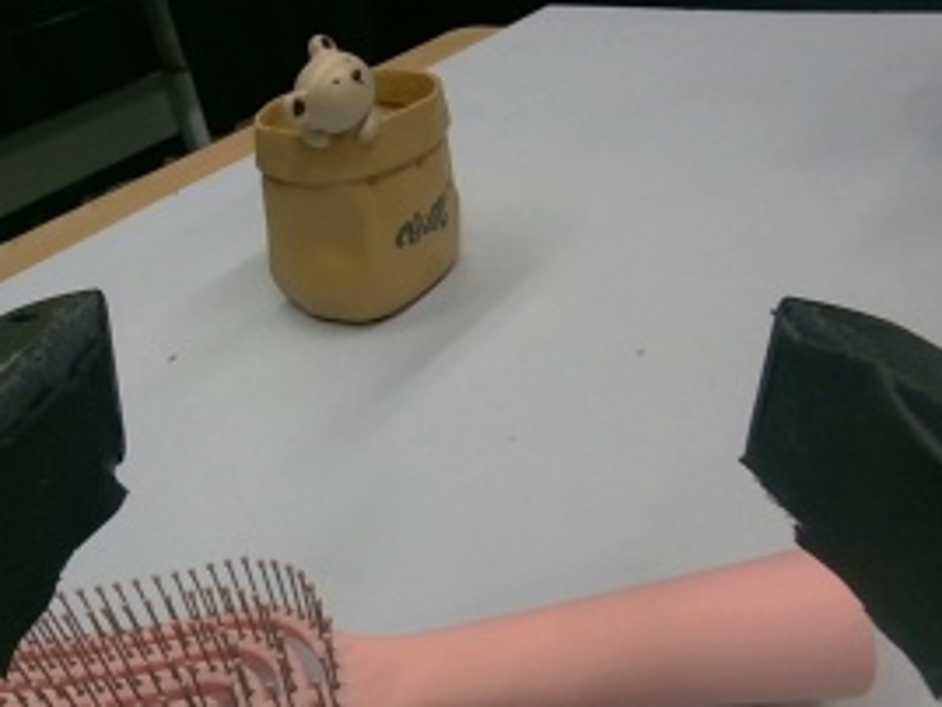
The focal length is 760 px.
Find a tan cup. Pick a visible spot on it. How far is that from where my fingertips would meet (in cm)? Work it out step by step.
Where the fingertips would meet: pixel (449, 377), depth ≈ 11.2 cm
Tan cup: pixel (358, 197), depth ≈ 27.7 cm
Forward = object depth - fingertip depth = 27.7 - 11.2 = 16.5 cm
Right of the fingertips ≈ -1.8 cm
Down from the fingertips ≈ -6.3 cm
Total distance = √(forward² + right² + down²) = √(16.5² + (-1.8)² + (-6.3)²) = 17.8 cm
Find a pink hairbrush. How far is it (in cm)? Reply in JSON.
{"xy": [187, 677], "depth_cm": 17.3}
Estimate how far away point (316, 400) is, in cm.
27.4
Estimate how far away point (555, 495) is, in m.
0.221
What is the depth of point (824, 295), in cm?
27.9
